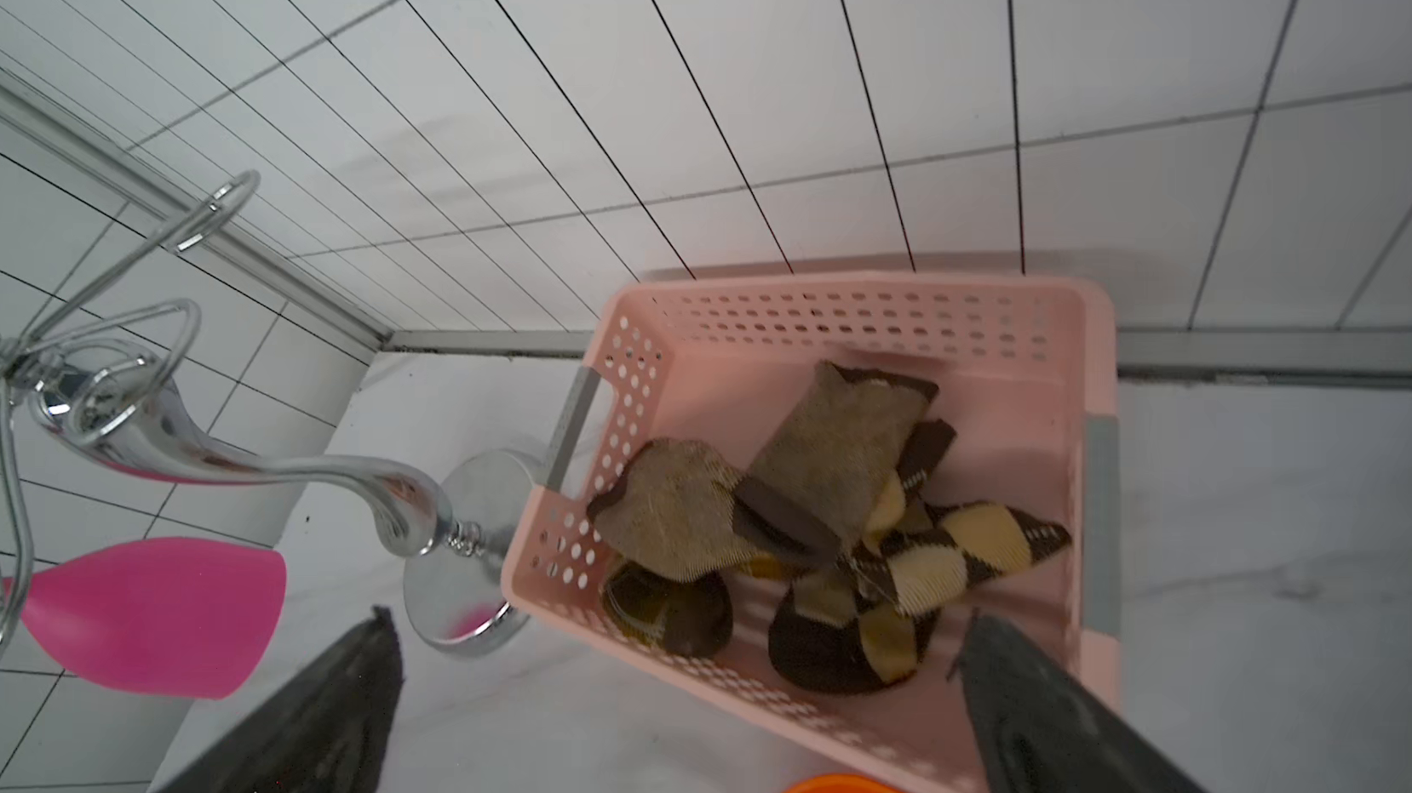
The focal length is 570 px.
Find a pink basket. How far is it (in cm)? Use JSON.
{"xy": [708, 354], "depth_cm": 45.1}
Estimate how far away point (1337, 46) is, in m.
0.191
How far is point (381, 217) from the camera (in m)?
0.506
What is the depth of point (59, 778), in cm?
52.9
